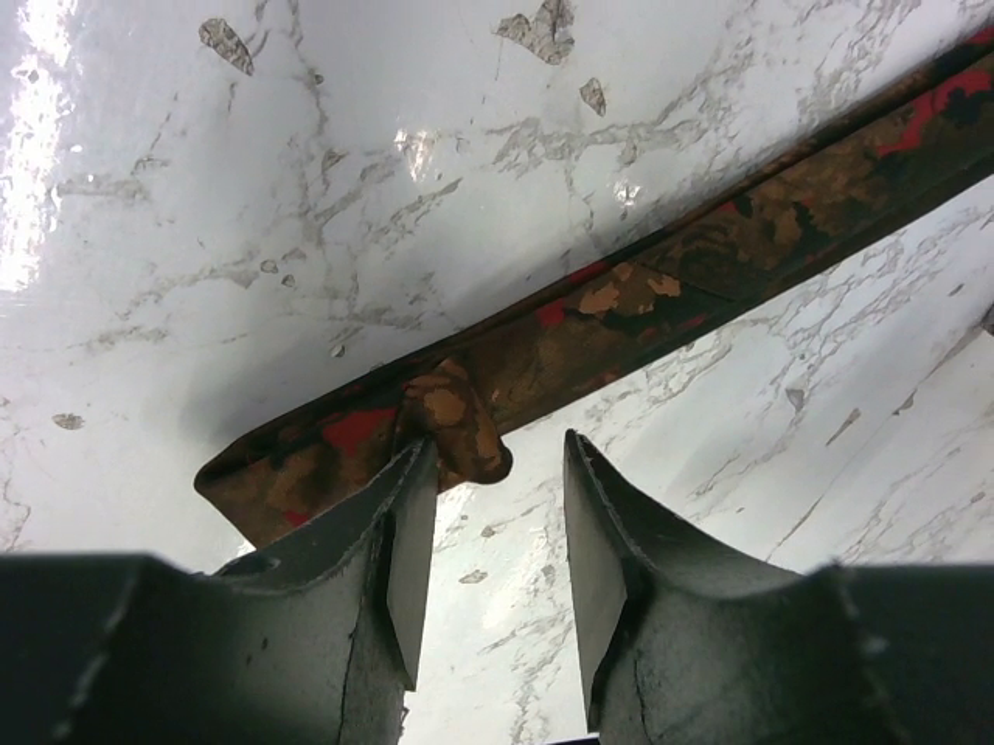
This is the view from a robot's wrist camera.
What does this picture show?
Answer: Two dark gripper fingers are near a long folded strip of brown, black and red patterned fabric lying on a white marbled surface.
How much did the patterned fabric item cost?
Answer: The photo can't tell me that.
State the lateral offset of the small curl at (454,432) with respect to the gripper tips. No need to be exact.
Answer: Measured left/right from the fingertips, the small curl at (454,432) sits 1 cm left.
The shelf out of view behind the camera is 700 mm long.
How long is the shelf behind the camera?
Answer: 700 mm
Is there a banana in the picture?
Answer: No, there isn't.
